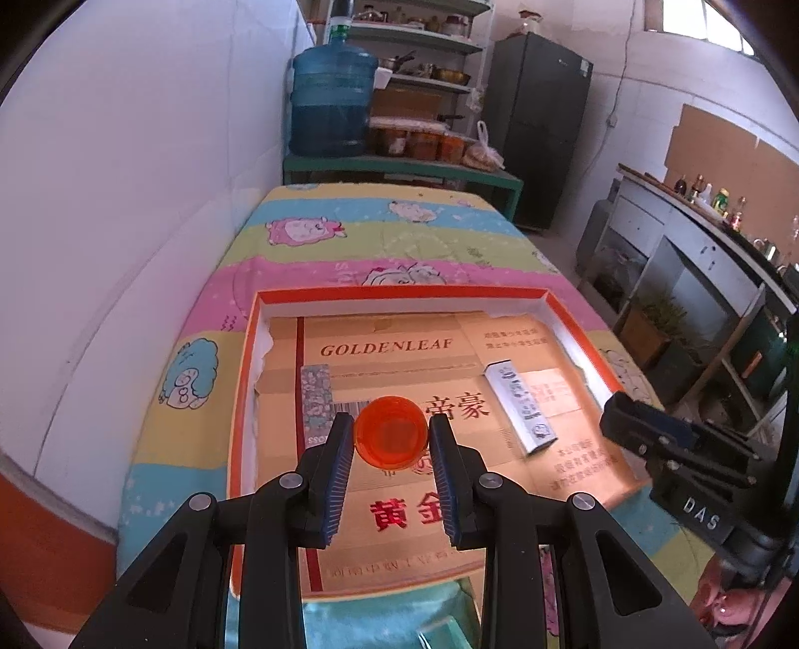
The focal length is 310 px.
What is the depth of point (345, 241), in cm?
40.1
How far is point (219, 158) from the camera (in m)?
0.312
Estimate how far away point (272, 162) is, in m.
0.631
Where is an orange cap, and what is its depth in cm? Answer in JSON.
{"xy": [392, 427], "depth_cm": 11.9}
